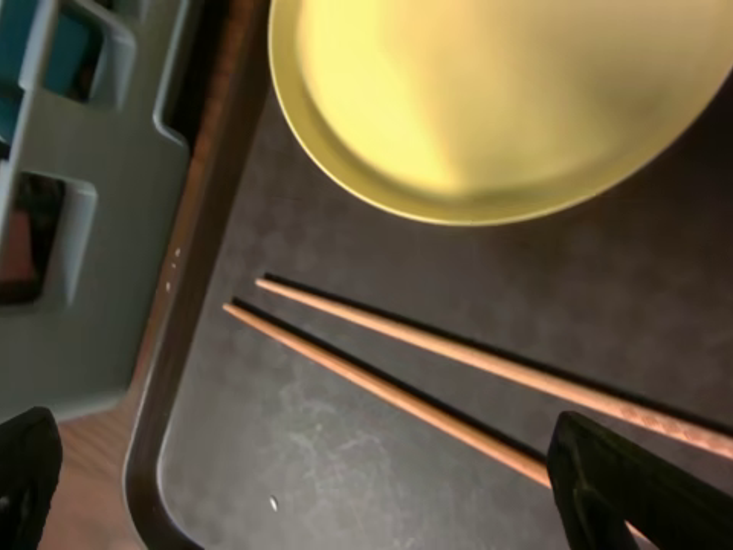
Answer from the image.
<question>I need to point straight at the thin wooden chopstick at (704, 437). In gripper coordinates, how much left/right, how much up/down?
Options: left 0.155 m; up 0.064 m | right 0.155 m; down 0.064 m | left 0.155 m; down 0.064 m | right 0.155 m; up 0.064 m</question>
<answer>right 0.155 m; down 0.064 m</answer>
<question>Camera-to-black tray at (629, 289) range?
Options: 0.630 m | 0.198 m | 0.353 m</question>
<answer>0.198 m</answer>
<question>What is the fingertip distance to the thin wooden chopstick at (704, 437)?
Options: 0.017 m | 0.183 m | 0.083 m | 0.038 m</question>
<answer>0.183 m</answer>
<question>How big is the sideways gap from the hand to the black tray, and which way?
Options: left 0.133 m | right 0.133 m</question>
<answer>right 0.133 m</answer>
